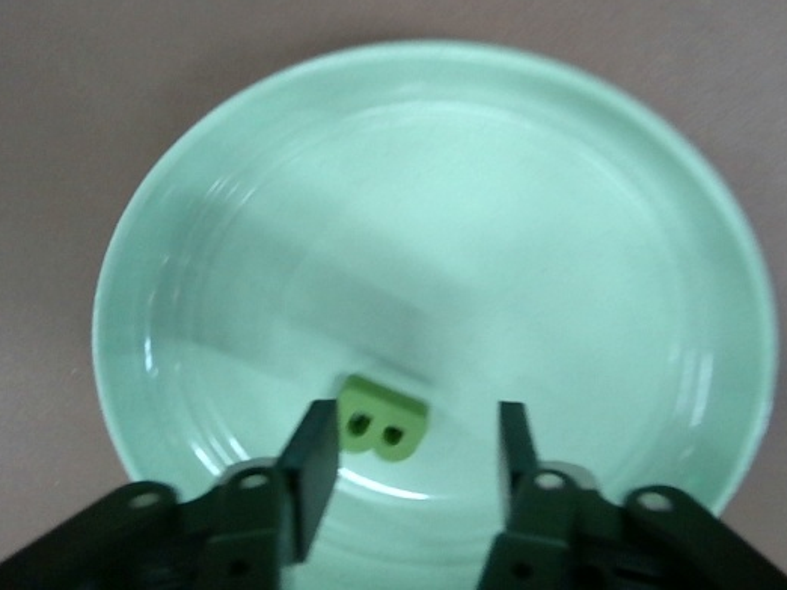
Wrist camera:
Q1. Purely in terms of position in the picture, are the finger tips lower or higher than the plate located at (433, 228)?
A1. Lower.

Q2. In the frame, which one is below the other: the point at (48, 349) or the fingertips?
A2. The fingertips.

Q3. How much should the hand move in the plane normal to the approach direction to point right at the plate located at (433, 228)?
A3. Right: 5 mm, then up: 63 mm.

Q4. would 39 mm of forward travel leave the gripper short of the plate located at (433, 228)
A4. No.

